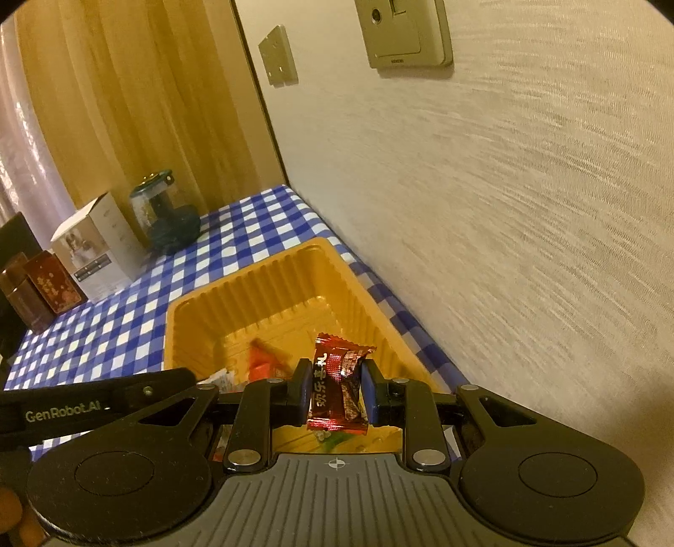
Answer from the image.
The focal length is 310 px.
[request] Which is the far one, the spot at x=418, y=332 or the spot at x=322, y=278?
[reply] The spot at x=322, y=278
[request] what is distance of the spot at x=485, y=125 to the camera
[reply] 5.1 inches
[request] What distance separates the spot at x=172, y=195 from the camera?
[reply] 21.5 inches
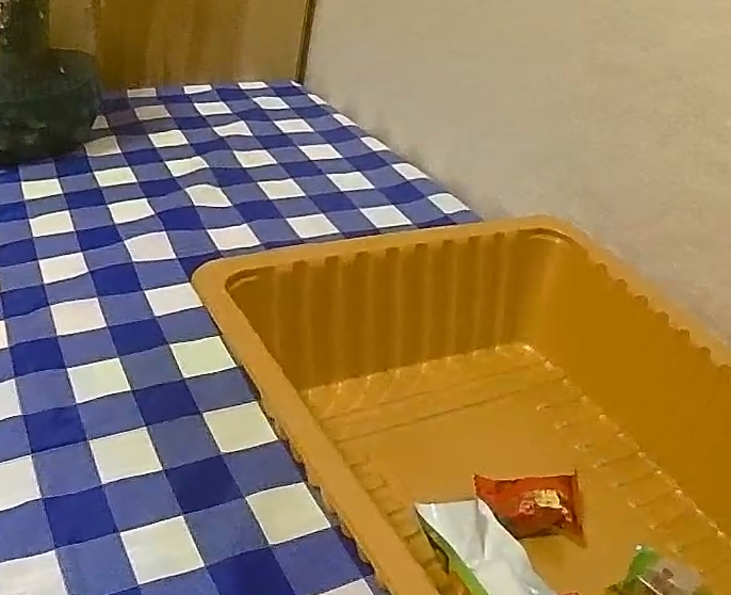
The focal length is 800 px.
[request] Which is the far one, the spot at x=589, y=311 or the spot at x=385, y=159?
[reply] The spot at x=385, y=159
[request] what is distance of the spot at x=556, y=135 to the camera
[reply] 19.7 inches
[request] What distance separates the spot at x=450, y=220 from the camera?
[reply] 22.0 inches
